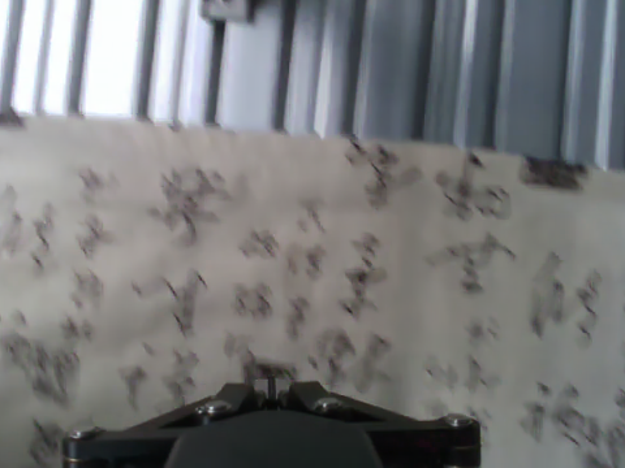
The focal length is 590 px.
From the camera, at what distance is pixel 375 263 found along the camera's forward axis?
1.092ft

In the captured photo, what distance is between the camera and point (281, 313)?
0.330m

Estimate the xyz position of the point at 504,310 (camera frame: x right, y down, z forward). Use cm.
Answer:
(10.6, 4.2, 33.3)

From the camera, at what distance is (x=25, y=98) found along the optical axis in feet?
1.097

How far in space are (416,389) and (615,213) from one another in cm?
14.6

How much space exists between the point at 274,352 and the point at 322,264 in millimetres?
57

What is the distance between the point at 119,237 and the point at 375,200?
0.147 m

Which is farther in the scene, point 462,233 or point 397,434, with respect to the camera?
point 462,233

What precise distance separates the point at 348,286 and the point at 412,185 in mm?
67

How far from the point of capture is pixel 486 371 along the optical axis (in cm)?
33.2

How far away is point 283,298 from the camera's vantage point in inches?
13.02

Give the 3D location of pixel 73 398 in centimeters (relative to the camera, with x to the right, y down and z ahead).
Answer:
(-13.4, 9.2, 32.6)

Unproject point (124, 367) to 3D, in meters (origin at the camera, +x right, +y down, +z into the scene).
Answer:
(-0.106, 0.075, 0.327)

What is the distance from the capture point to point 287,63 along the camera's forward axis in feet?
1.112

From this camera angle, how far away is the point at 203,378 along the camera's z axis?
1.076 ft

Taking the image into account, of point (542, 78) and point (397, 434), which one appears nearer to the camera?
point (397, 434)

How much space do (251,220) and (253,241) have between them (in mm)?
12

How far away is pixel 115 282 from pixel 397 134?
182mm

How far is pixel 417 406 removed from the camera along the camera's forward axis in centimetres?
33.0

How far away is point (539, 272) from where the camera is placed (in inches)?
13.16
